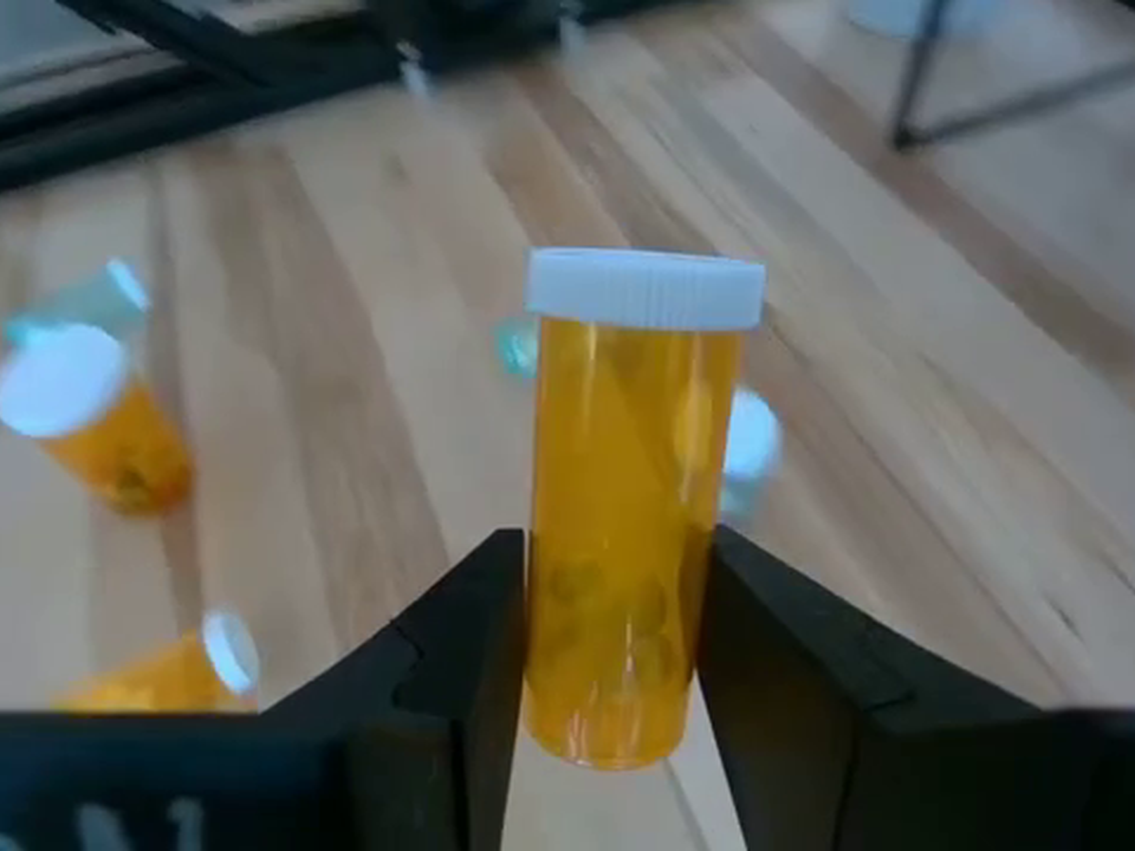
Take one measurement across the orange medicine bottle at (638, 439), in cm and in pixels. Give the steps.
Actual size ≈ 6.3 cm
Endpoints: (624, 766), (647, 253)
Size in pixels = √((647 - 624)² + (766 - 253)²) = 514 px
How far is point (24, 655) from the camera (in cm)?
27.6
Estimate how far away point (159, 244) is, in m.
0.416
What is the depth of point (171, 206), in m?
0.437
